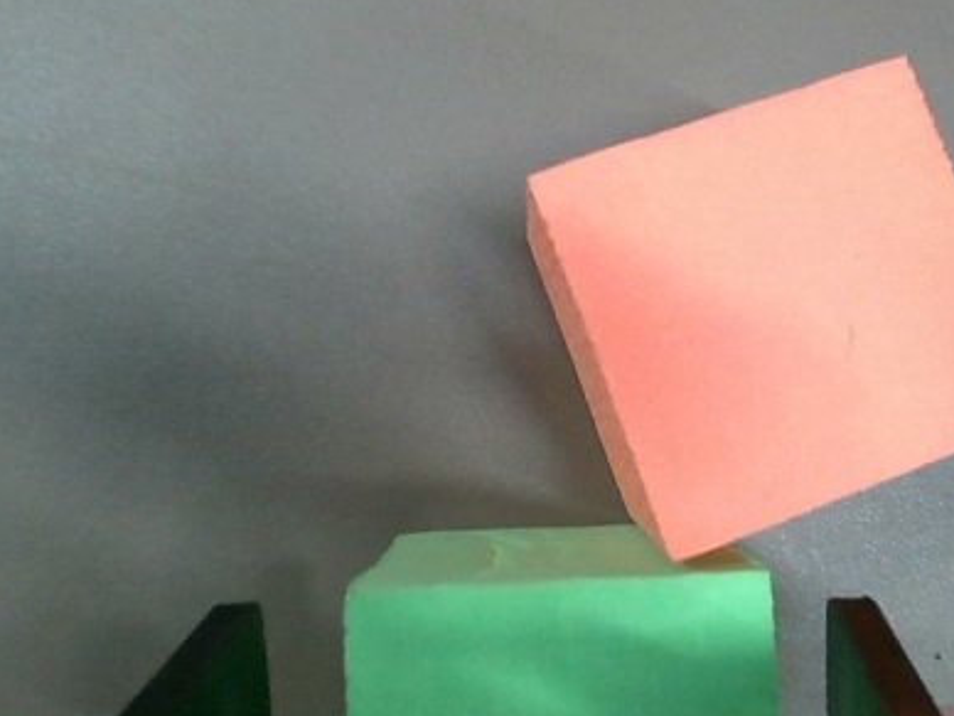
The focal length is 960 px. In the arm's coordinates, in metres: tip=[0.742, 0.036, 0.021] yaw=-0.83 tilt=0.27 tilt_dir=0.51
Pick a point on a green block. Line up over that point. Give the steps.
Green block: pixel (554, 672)
Going straight down, the gripper lands at: (548, 616)
Gap right in the image ≈ 0.001 m
Gap up in the image ≈ -0.001 m
Image right, in the arm's axes = (cos(yaw), sin(yaw)) = (cos(-0.83), sin(-0.83)) = (0.675, -0.738)
Image up, in the arm's axes = (-sin(yaw), cos(yaw)) = (0.738, 0.675)
Move = gap right * image right + gap up * image up = 0.001 * (0.675, -0.738) + (-0.001) * (0.738, 0.675) = (0.000, -0.001) m
Goal = tip + move = (0.742, 0.036) + (0.000, -0.001) = (0.742, 0.035) m
Length of the move = sqrt(0.000^2 + (-0.001)^2) = 0.001 m
Lined up before moving (within 0.02 m)? 0.001 < 0.02, so yes
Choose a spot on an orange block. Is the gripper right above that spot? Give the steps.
Orange block: pixel (790, 306)
Going straight down, the gripper lands at: (548, 616)
Gap right in the image ≈ 0.035 m
Gap up in the image ≈ 0.049 m
Image right, in the arm's axes = (cos(yaw), sin(yaw)) = (cos(-0.83), sin(-0.83)) = (0.675, -0.738)
Image up, in the arm's axes = (-sin(yaw), cos(yaw)) = (0.738, 0.675)
Move = gap right * image right + gap up * image up = 0.035 * (0.675, -0.738) + 0.049 * (0.738, 0.675) = (0.060, 0.007) m
Goal = tip + move = (0.742, 0.036) + (0.060, 0.007) = (0.802, 0.043) m
Length of the move = sqrt(0.060^2 + 0.007^2) = 0.060 m
Lined up (within 0.02 m)? 0.060 >= 0.02, so no
